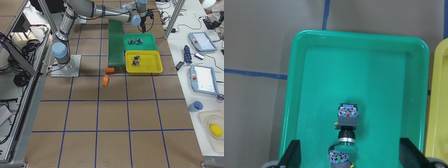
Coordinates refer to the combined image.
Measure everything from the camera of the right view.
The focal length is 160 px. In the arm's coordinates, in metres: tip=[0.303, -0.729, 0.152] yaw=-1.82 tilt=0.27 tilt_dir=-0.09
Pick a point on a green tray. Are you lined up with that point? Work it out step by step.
Green tray: at (364, 70)
Going straight down, the gripper lands at: (347, 128)
Offset right in the image ≈ 0.037 m
Offset up in the image ≈ 0.107 m
Image right, in the arm's axes = (cos(yaw), sin(yaw)) = (cos(-1.82), sin(-1.82)) = (-0.247, -0.969)
Image up, in the arm's axes = (-sin(yaw), cos(yaw)) = (0.969, -0.247)
Move = offset right * image right + offset up * image up = 0.037 * (-0.247, -0.969) + 0.107 * (0.969, -0.247) = (0.095, -0.062) m
New position = tip + move = (0.303, -0.729) + (0.095, -0.062) = (0.398, -0.791) m
Length of the move = sqrt(0.095^2 + (-0.062)^2) = 0.113 m
Lined up (within 0.02 m)? 0.113 >= 0.02, so no
